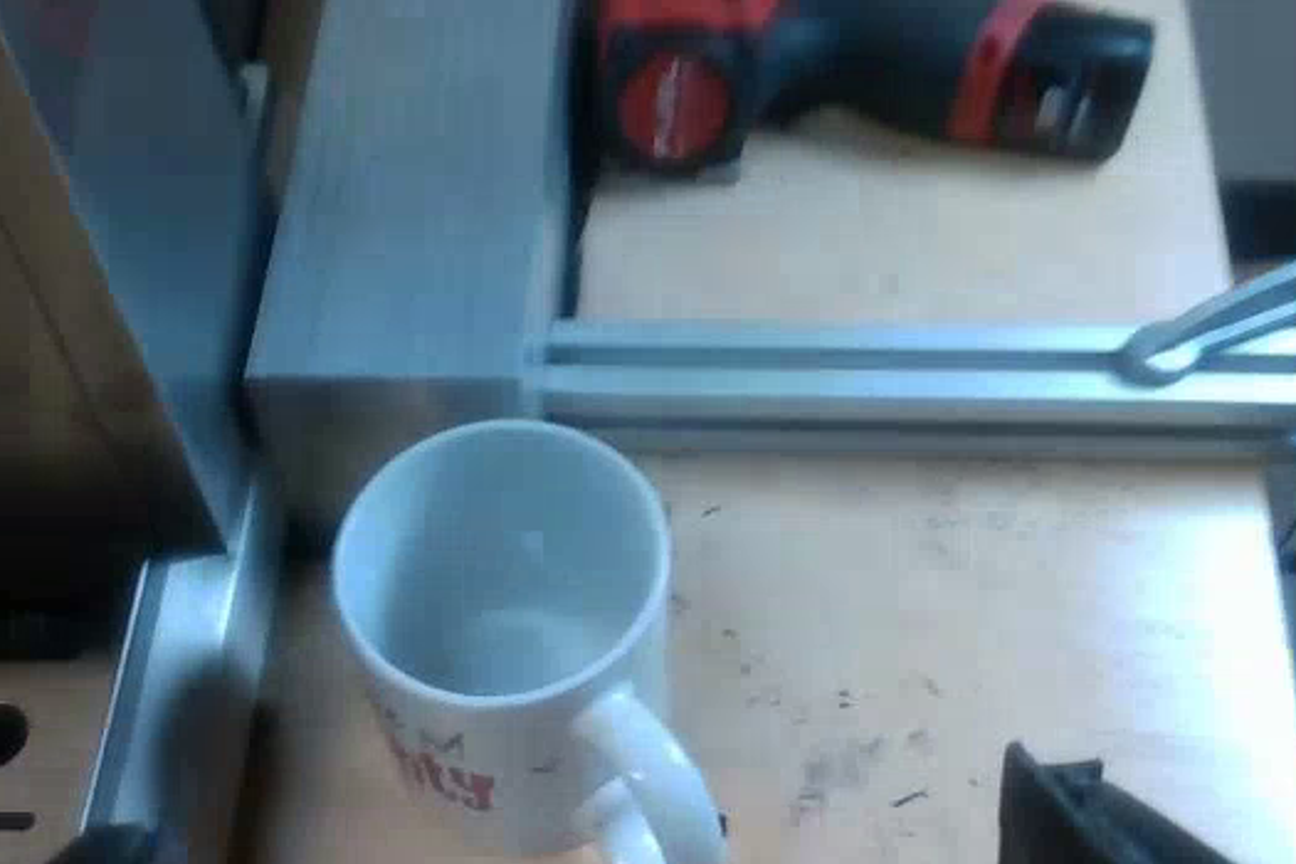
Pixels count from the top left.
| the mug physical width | 0.069m |
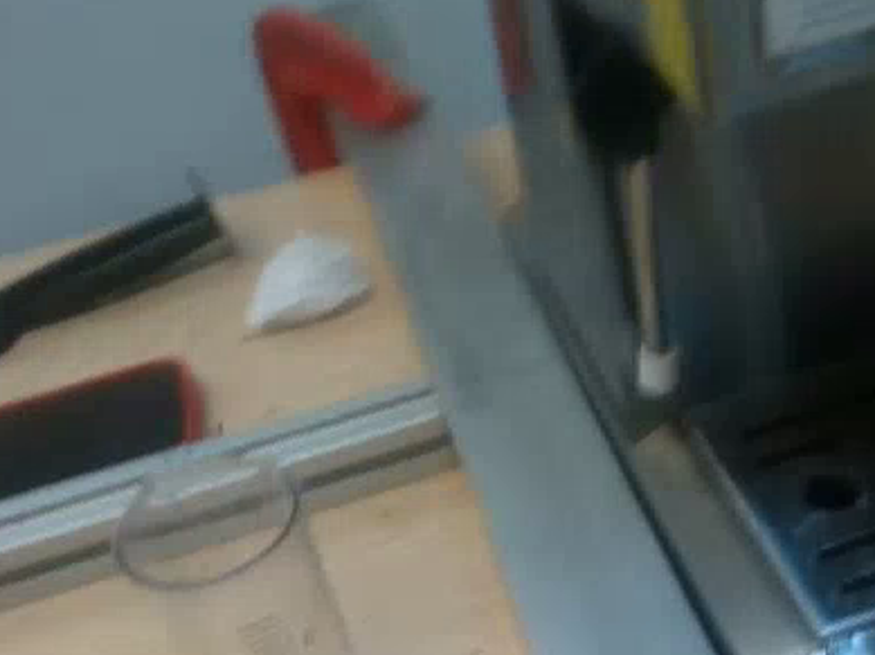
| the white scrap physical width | 0.038m |
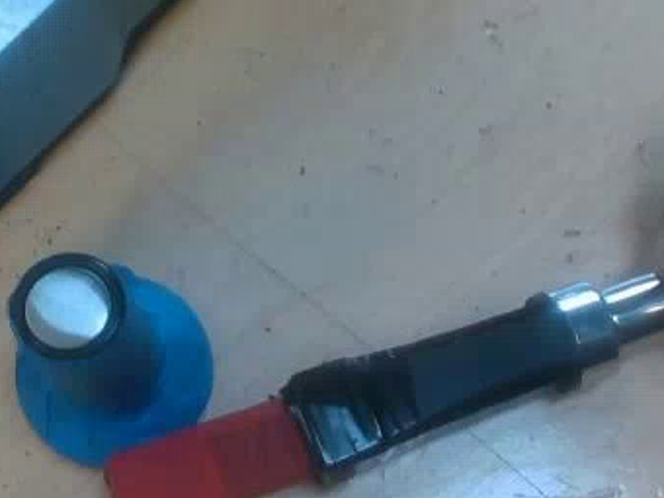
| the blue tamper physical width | 0.048m |
